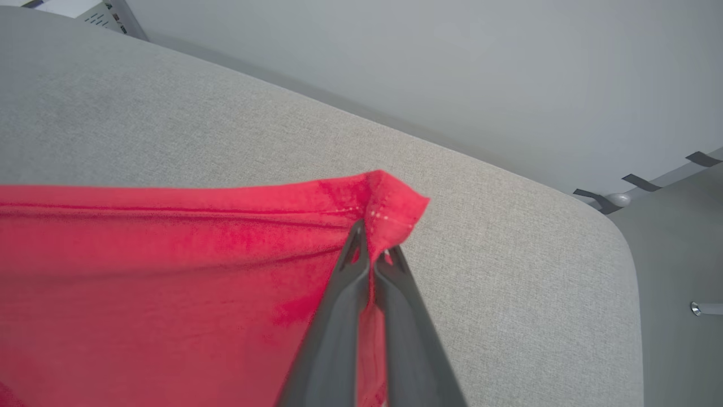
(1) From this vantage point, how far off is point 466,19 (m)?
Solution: Looks like 0.374 metres.
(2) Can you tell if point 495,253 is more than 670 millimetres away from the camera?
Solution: no
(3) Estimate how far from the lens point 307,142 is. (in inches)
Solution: About 13.2 inches from the camera.
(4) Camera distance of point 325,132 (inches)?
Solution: Estimated at 13.7 inches.
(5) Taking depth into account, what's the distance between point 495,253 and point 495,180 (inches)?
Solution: I'd say 4.1 inches.
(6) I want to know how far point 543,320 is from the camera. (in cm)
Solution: 28.3 centimetres from the camera.
